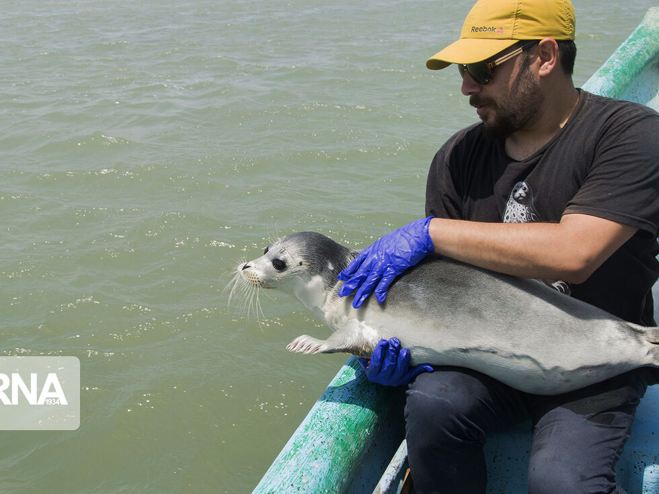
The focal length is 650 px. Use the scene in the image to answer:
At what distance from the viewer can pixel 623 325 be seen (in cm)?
231

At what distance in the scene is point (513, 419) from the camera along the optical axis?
2.45 meters

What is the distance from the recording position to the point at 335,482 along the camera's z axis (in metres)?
2.24

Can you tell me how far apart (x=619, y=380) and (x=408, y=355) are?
2.51ft

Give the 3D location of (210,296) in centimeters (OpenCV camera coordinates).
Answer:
(-104, 43, 569)

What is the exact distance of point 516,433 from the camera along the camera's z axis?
2.53m

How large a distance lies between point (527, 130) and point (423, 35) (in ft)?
66.0

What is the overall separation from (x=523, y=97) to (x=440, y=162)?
489 mm

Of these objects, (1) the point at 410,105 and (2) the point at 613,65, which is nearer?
(2) the point at 613,65

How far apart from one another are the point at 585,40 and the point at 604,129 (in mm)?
19729

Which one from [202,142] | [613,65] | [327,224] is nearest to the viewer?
[613,65]

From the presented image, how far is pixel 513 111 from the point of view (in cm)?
247

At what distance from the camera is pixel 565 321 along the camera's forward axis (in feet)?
7.58

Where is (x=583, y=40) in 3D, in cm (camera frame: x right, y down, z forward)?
(781, -635, 1983)

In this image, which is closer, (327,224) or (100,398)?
(100,398)

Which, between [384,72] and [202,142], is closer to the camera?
[202,142]

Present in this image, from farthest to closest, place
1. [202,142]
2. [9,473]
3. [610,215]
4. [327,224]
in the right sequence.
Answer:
[202,142] → [327,224] → [9,473] → [610,215]

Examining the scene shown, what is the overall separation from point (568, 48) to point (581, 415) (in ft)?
4.44

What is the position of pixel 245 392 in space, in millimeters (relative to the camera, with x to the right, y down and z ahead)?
(-593, 1020, 4551)

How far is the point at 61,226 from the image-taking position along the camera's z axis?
6.62 metres

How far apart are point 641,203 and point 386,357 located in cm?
106

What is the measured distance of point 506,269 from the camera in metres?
2.30

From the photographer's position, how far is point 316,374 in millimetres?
4751
